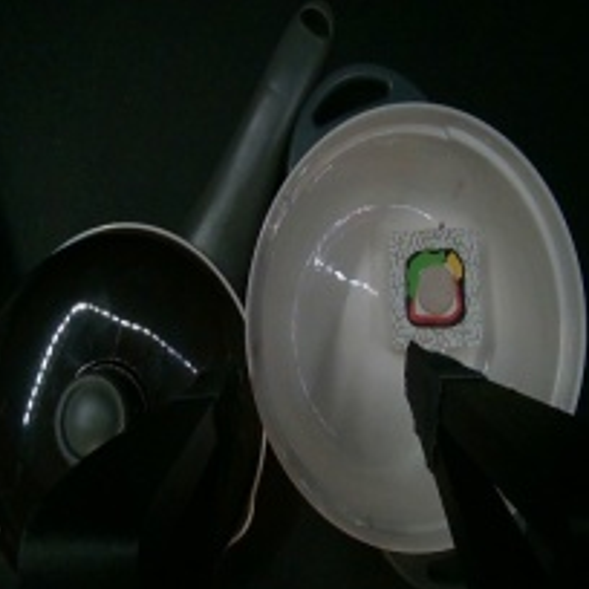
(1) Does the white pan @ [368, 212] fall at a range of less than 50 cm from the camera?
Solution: yes
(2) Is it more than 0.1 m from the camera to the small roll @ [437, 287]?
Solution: yes
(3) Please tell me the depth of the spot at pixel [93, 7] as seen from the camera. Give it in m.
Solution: approximately 0.234 m
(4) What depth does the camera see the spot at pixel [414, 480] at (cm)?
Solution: approximately 18.8 cm
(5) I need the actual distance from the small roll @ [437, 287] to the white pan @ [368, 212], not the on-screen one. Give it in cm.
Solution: approximately 4.1 cm
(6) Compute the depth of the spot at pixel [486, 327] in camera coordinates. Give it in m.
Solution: approximately 0.188 m
